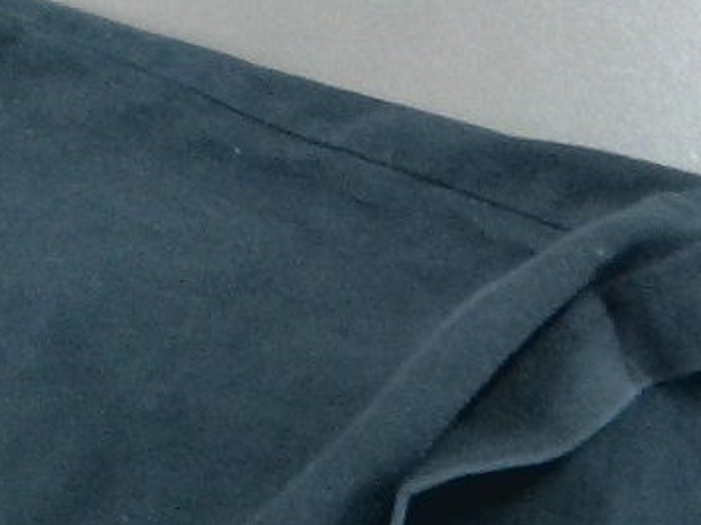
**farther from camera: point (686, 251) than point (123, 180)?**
nope

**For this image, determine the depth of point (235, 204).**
approx. 21.8 centimetres

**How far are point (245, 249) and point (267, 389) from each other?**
approx. 3.4 centimetres

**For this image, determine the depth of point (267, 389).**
approx. 20.2 centimetres

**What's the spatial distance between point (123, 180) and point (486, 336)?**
approx. 9.6 centimetres

